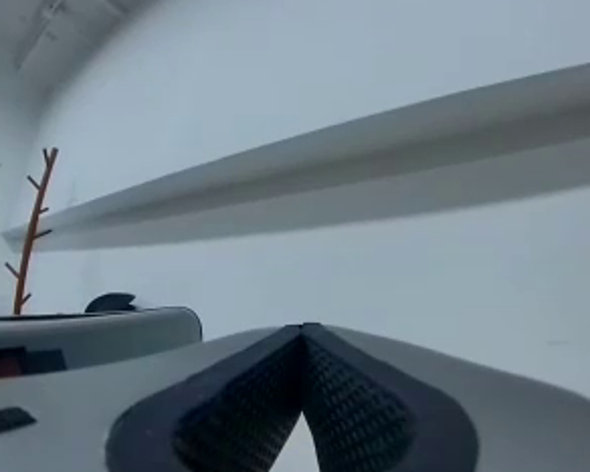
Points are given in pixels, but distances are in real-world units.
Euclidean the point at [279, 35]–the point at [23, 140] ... 323 cm.
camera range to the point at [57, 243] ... 161 cm.
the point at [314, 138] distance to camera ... 61 cm.
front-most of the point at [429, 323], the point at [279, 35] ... The point at [429, 323].
